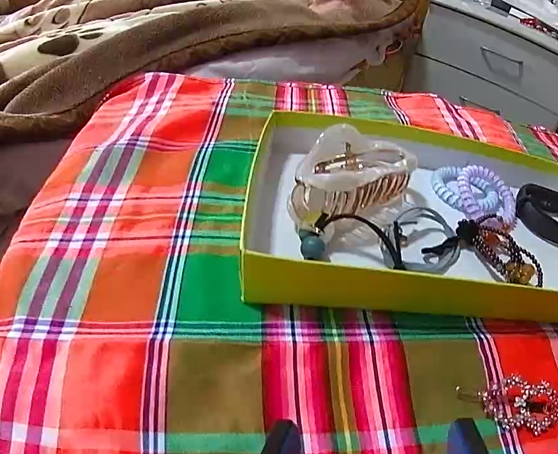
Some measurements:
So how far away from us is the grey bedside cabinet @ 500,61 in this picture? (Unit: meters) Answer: 0.780
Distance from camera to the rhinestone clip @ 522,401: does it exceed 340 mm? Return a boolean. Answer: False
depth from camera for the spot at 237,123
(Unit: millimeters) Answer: 331
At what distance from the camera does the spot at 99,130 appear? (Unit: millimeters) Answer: 327
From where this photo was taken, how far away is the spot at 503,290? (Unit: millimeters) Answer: 176
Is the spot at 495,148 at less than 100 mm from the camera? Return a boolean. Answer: False
